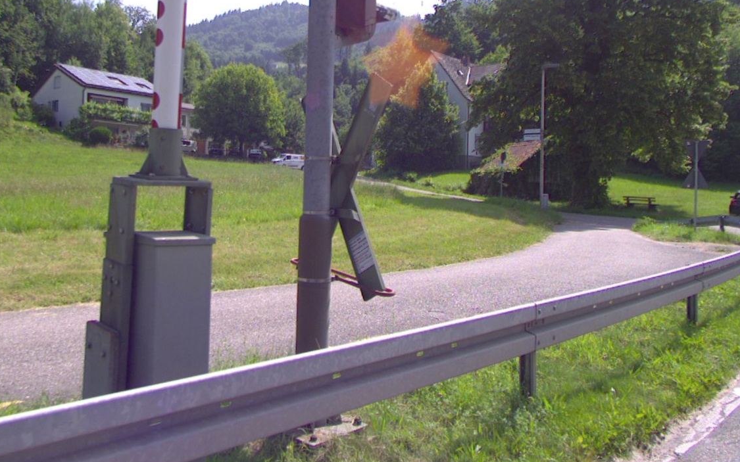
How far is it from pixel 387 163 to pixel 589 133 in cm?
3943

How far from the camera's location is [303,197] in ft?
65.5

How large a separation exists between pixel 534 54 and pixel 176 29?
3537 centimetres

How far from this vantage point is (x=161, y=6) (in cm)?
279

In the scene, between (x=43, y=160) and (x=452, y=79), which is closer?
(x=43, y=160)

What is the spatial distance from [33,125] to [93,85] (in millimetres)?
8875

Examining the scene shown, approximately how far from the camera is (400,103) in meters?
79.6

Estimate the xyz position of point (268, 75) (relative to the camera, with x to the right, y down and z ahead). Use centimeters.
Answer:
(-1234, -1823, 7764)

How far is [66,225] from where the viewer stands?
36.6ft

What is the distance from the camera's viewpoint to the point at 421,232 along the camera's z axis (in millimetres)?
15295

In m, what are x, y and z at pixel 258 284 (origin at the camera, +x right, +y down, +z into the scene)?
(-1.42, 0.65, 8.21)

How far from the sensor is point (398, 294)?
8063 millimetres

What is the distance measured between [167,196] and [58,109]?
60.7m

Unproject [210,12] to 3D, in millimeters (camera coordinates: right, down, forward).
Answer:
(-740, -985, 2927)

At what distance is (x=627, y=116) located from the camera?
1593 inches

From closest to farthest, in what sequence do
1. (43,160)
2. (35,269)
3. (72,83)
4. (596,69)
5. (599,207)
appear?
(35,269)
(599,207)
(596,69)
(43,160)
(72,83)

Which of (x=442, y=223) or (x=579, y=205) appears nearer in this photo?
(x=442, y=223)

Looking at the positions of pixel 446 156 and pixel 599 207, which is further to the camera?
pixel 446 156

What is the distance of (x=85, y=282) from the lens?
7.16m

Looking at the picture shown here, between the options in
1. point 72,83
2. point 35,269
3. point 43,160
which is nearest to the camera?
point 35,269

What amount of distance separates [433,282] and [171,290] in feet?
11.8

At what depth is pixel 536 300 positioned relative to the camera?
26.9ft

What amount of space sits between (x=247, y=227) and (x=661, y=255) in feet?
28.6
